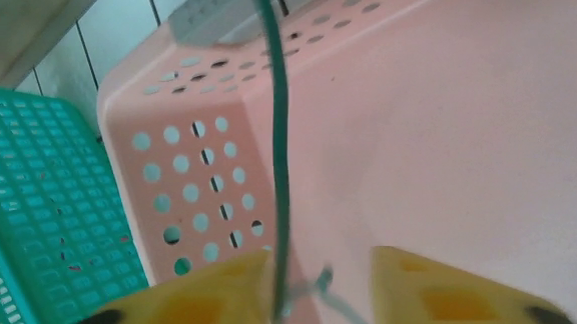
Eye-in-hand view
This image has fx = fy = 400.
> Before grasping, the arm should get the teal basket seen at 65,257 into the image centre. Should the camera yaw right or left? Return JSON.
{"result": "left"}
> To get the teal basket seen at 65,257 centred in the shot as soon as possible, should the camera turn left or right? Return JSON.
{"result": "left"}
